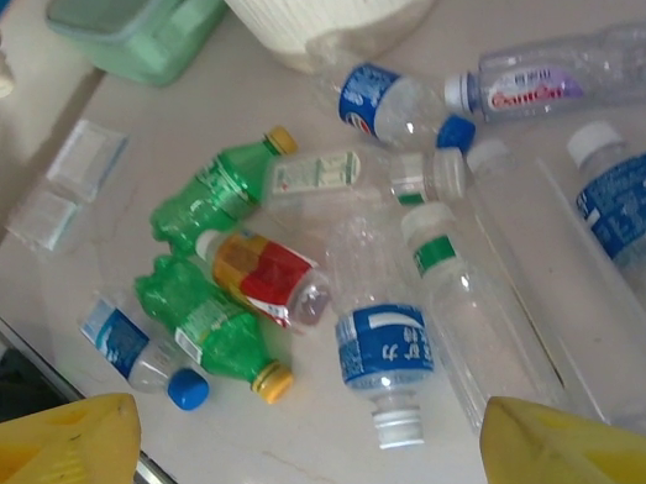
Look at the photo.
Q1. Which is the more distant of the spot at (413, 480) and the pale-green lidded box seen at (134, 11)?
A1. The pale-green lidded box seen at (134, 11).

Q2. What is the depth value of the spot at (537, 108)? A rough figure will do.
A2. Roughly 37 centimeters.

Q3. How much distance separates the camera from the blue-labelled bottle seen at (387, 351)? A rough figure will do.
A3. Roughly 32 centimeters.

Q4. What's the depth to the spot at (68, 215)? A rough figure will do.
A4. Roughly 60 centimeters.

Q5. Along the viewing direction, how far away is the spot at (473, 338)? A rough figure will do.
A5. Roughly 30 centimeters.

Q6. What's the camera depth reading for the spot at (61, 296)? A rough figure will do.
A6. Roughly 56 centimeters.

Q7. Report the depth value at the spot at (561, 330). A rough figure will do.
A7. Roughly 29 centimeters.

